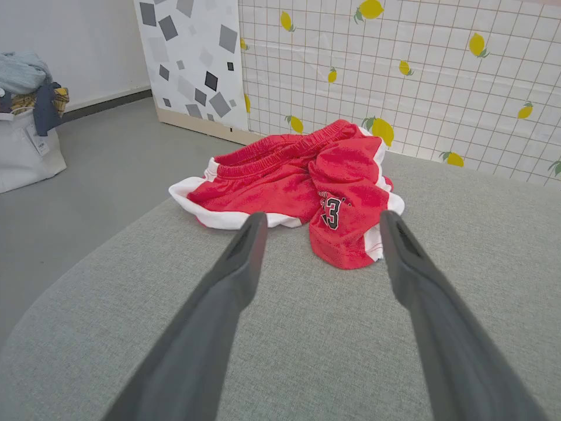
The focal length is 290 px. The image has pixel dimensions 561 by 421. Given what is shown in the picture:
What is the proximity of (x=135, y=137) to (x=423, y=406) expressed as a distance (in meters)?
1.529

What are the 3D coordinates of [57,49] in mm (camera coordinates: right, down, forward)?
(-1010, -728, 1327)

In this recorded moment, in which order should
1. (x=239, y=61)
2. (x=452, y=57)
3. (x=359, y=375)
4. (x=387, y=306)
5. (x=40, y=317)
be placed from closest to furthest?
1. (x=359, y=375)
2. (x=387, y=306)
3. (x=40, y=317)
4. (x=452, y=57)
5. (x=239, y=61)

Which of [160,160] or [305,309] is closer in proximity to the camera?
[305,309]

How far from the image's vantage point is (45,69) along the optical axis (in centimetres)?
100.1

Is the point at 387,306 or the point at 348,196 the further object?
the point at 348,196

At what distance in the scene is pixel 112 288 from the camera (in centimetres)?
28.2

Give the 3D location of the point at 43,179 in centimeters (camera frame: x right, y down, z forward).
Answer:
(-88.1, -11.6, 112.8)

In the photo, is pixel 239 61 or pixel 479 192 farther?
pixel 239 61

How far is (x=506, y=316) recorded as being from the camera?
214mm

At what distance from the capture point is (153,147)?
51.70 inches

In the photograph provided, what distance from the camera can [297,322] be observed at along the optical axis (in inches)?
9.06

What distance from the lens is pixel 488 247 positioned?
0.896 ft

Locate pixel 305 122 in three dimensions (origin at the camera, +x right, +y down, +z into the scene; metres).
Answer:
(0.096, -0.337, 1.063)

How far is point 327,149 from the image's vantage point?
1.054ft

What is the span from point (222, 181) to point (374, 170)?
0.588ft

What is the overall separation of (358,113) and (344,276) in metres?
0.816

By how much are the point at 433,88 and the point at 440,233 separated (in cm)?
69.1

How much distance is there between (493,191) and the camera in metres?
0.361

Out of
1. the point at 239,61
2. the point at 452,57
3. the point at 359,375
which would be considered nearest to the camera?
the point at 359,375

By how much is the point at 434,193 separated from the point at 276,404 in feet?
0.981

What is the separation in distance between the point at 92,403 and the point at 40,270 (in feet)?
2.524

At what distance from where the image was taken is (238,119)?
121.5 cm
